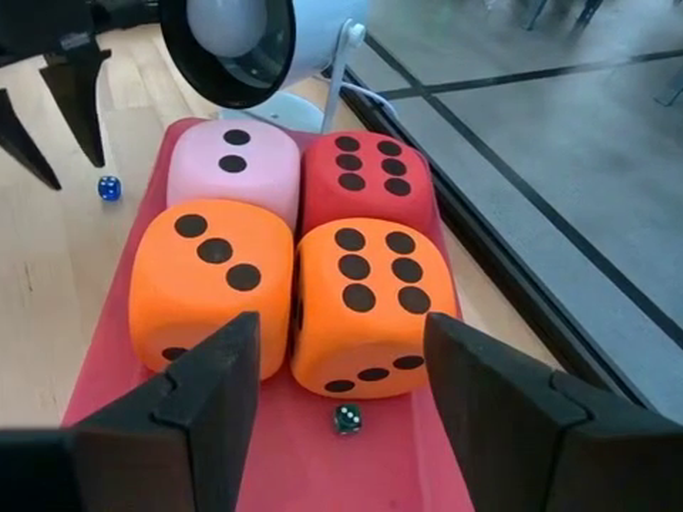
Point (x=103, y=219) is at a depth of 0.33 m.
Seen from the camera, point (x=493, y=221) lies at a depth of 1.71 m.
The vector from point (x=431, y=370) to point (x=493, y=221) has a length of 1.70 m.
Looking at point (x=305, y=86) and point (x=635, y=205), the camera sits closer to point (x=305, y=86).
